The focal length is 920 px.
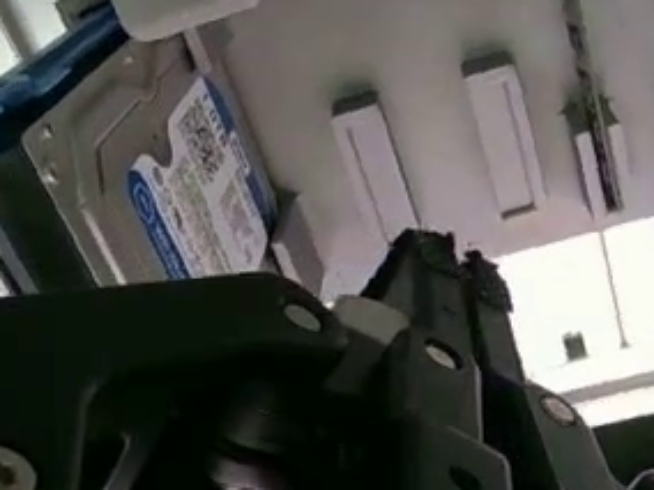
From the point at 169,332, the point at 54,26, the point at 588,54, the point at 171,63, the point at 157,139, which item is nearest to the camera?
the point at 169,332

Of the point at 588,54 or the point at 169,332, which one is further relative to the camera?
the point at 588,54

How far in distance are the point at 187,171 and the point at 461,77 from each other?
10.9 centimetres

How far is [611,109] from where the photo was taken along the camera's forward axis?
1.047 feet

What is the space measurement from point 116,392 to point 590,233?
0.948 feet

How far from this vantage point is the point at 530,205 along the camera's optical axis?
330mm

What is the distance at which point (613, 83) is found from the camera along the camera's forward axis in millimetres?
317

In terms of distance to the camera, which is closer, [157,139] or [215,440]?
[215,440]

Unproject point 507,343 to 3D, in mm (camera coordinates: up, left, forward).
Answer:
(-15, -28, 138)

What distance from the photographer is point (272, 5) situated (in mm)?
315

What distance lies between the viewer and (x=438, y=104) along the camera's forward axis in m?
0.325

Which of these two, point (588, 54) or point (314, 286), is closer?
point (588, 54)

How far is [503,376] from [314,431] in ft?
0.102

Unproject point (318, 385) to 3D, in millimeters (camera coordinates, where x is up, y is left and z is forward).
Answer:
(-17, 1, 109)

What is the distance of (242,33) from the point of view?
1.051ft

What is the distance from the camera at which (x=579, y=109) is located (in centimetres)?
32.1

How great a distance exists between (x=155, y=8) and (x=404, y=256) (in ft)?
0.230

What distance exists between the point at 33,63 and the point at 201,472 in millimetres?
146

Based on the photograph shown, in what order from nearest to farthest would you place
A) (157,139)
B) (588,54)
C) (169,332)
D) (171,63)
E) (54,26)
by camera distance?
(169,332) < (157,139) < (171,63) < (588,54) < (54,26)

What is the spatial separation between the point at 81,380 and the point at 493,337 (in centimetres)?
7.1

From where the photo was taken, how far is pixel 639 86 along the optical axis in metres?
0.317

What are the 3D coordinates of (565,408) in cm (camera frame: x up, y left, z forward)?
(-2.3, -3.3, 12.5)

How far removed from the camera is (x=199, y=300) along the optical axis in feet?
0.344
